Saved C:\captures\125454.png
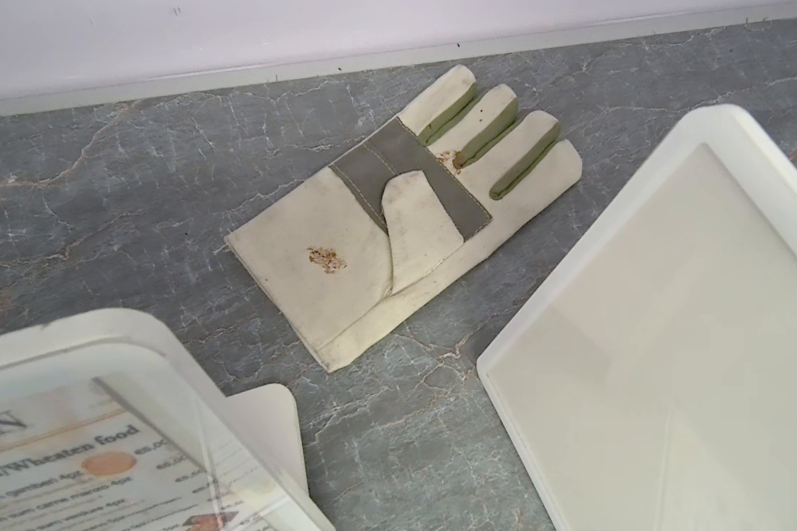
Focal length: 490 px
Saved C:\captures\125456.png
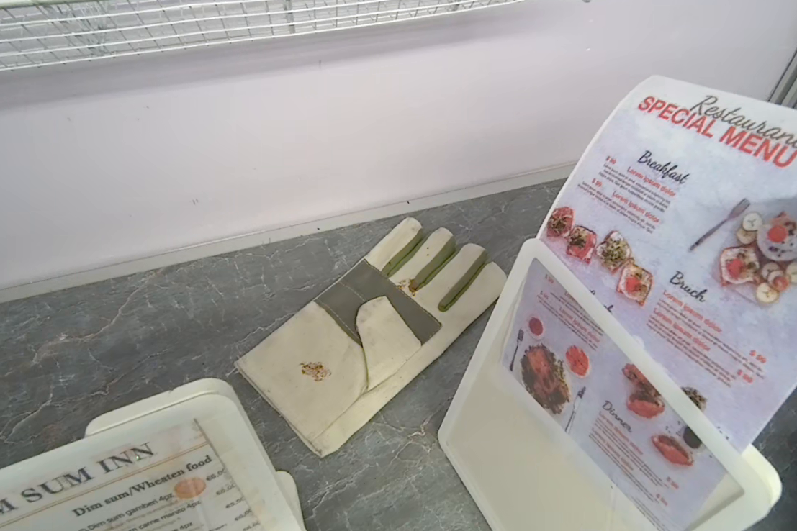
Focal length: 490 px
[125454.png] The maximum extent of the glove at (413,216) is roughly 0.250m.
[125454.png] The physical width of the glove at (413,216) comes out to 0.134m.
